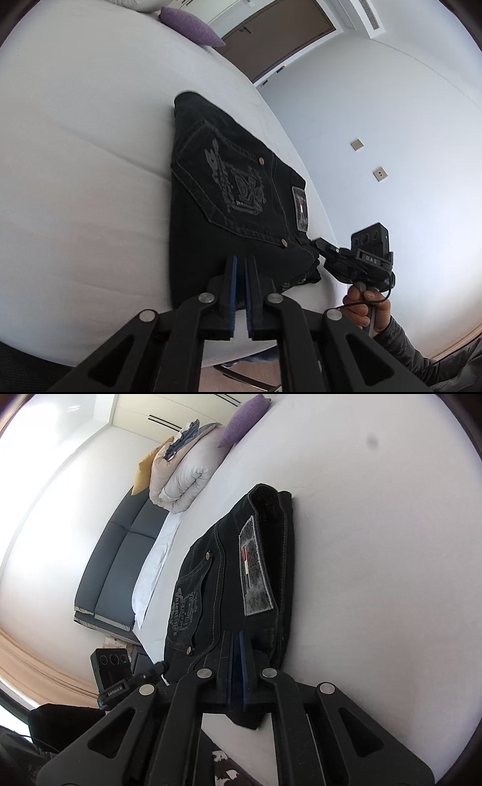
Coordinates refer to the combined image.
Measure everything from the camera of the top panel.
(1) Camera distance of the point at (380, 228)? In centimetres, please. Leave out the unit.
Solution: 24.7
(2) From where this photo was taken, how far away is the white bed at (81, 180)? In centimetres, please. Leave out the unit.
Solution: 9.2
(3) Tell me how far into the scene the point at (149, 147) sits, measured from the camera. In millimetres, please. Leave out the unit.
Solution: 155
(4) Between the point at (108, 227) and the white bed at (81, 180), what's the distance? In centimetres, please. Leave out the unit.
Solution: 3.7
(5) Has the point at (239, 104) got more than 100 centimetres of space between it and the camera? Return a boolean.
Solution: False
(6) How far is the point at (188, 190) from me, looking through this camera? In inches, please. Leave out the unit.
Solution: 5.4
